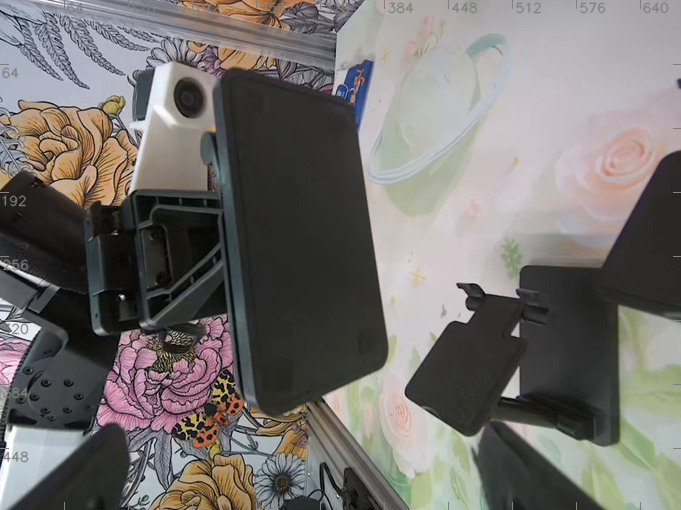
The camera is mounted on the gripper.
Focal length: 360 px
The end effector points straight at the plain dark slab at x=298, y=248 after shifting 0.2 cm left and 2.0 cm up.
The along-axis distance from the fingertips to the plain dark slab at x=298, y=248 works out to 5.6 cm.
